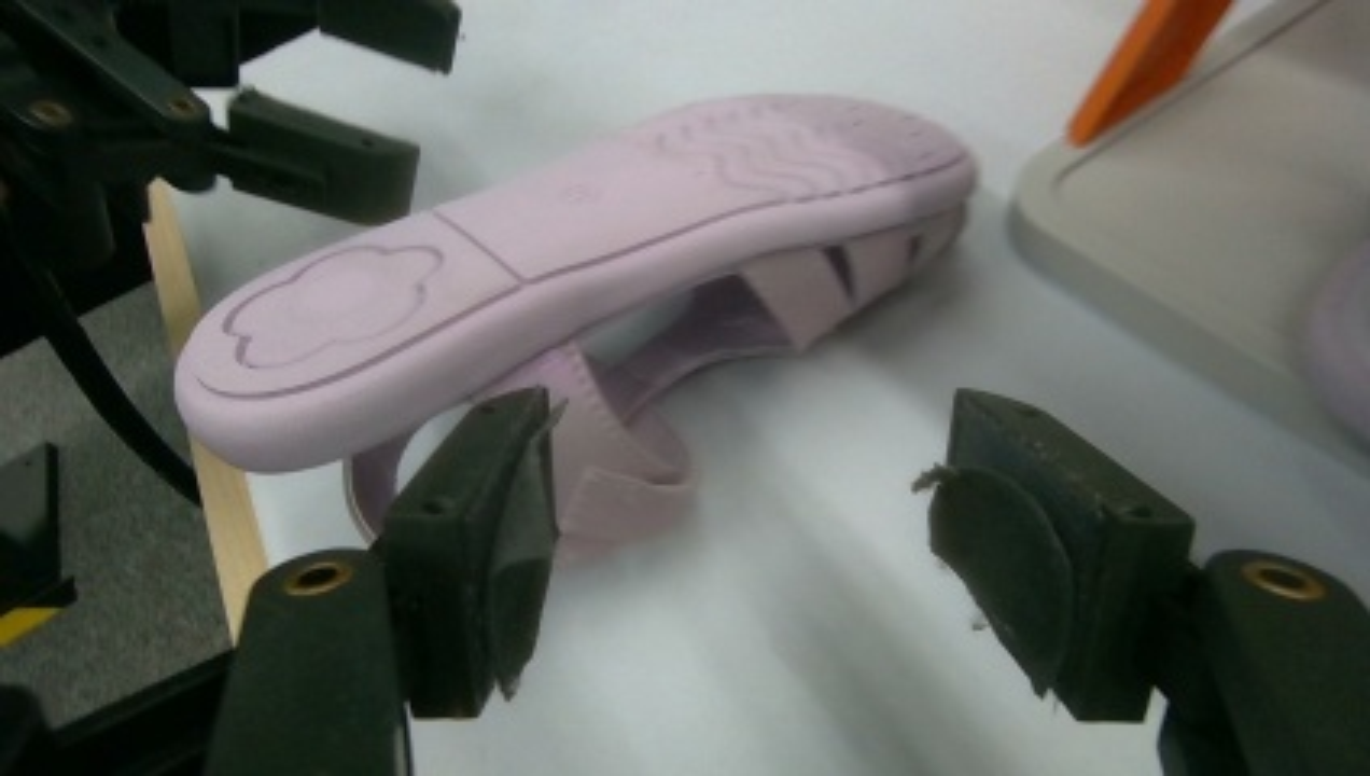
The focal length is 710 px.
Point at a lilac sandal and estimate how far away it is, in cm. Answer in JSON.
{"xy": [767, 202], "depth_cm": 13.8}
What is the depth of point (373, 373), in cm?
11.0
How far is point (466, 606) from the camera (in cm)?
6.8
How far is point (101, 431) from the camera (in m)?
1.18
